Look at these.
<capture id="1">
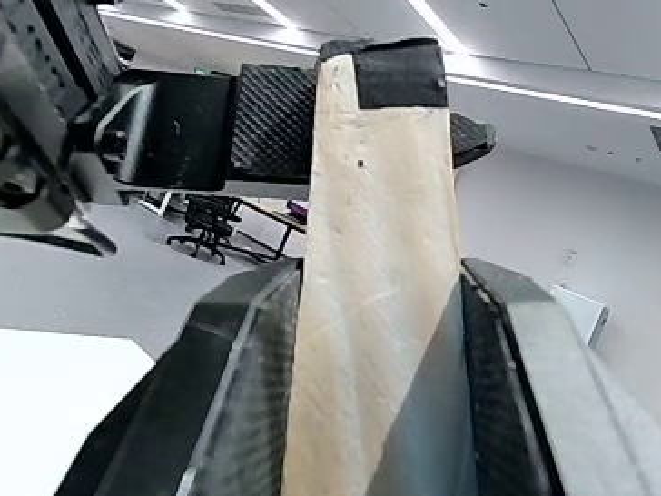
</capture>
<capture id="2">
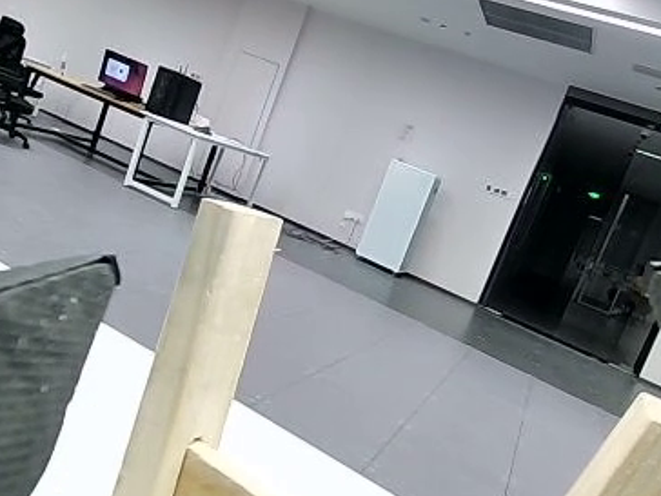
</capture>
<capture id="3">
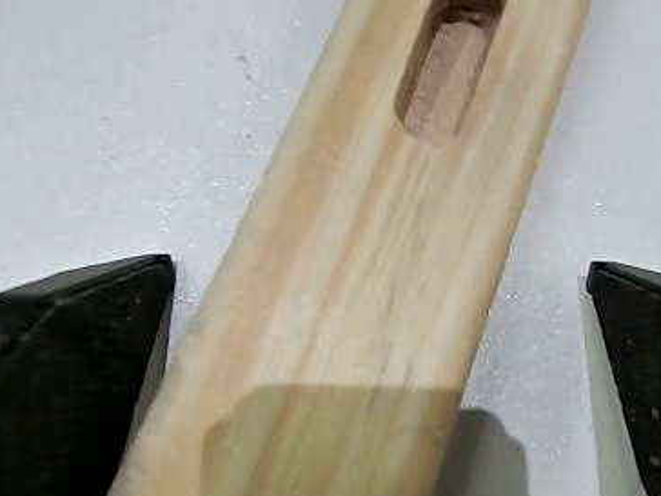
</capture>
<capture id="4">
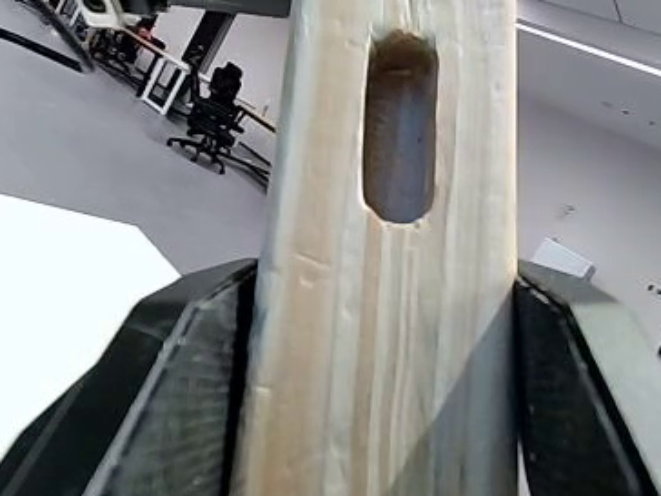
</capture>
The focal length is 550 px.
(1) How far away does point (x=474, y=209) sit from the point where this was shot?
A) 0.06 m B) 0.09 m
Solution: B
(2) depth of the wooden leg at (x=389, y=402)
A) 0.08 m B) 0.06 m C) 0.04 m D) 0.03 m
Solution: A
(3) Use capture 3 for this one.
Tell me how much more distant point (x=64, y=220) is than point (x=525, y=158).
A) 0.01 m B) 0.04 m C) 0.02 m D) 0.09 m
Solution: C
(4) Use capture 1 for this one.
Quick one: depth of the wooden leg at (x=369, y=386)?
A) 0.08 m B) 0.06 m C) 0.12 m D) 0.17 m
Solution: A
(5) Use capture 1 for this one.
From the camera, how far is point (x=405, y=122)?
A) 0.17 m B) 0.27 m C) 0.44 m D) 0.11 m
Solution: D
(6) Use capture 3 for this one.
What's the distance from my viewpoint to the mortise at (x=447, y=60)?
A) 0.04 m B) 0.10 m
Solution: B
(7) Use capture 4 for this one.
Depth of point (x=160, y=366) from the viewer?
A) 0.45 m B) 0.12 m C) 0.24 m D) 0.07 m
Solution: D
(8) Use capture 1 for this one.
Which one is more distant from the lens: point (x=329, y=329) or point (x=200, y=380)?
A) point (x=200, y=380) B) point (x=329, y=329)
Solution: B
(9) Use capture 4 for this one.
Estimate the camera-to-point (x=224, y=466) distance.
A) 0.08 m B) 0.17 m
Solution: A
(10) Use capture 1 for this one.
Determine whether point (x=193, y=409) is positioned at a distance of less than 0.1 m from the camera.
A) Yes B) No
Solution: A
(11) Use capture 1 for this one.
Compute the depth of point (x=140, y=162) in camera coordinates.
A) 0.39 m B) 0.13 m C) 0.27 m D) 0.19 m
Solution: B
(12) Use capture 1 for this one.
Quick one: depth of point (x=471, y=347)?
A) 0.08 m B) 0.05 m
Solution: A
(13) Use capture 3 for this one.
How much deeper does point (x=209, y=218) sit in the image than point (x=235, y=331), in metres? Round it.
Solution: 0.03 m.
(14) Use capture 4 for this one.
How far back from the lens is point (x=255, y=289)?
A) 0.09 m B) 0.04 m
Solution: A
